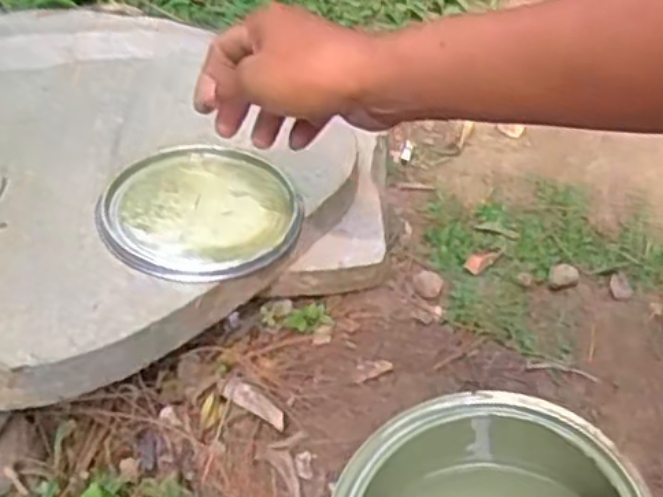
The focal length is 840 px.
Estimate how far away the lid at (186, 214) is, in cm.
68.1
